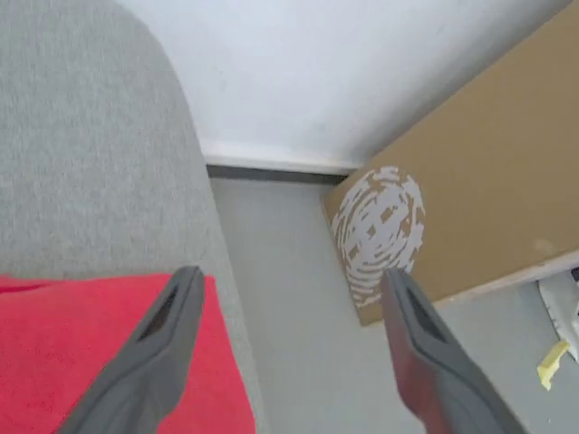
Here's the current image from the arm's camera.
- Point to the floor.
= [313, 388]
- I need the depth offset of pixel [319, 126] relative to pixel [283, 37], please. (Unit: inches)
= 7
- distance camera pixel [284, 101]
(Unit: inches)
= 24
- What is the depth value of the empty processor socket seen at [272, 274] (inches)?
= empty processor socket not visible
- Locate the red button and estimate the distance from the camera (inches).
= not in this picture
